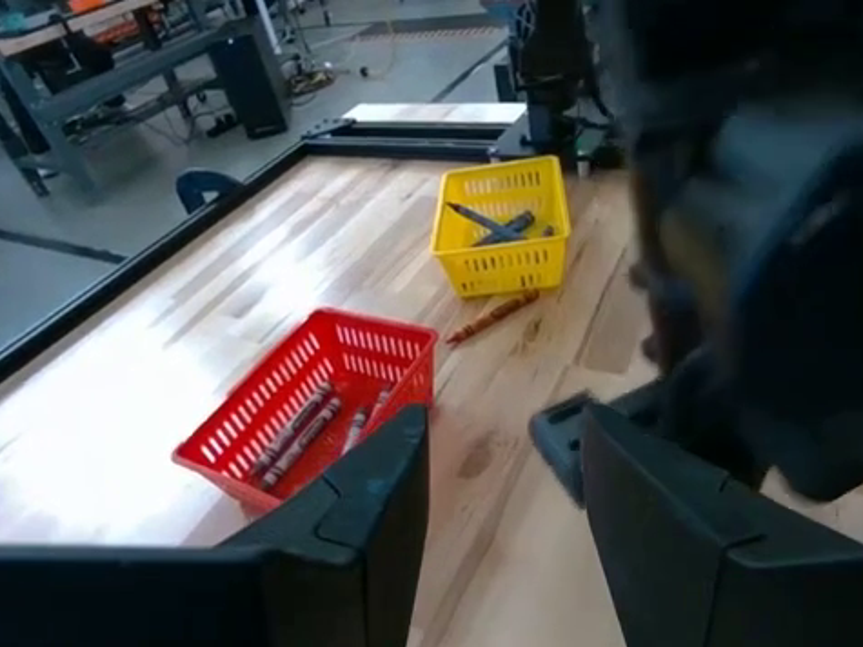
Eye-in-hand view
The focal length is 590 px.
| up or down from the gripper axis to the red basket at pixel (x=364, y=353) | down |
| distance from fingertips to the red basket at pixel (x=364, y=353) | 345 mm |
